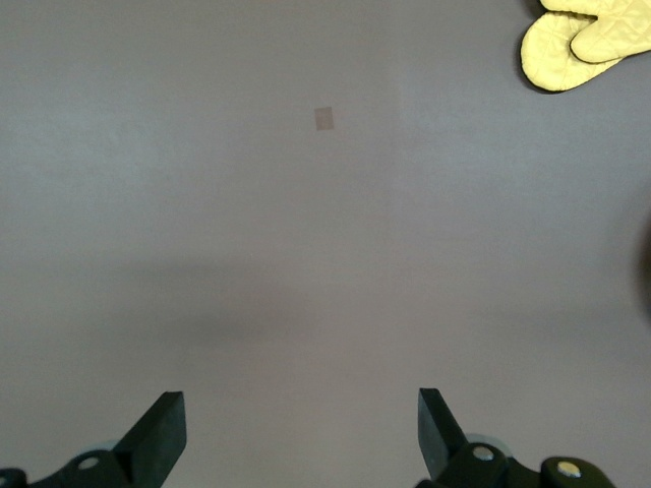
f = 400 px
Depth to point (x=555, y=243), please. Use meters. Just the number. 0.548
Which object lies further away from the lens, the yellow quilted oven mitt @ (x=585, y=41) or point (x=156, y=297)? point (x=156, y=297)
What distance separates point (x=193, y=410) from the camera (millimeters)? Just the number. 603
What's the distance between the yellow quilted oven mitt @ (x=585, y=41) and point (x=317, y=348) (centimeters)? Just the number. 53.4
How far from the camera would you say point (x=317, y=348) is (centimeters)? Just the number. 58.1
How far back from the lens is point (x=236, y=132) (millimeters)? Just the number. 541
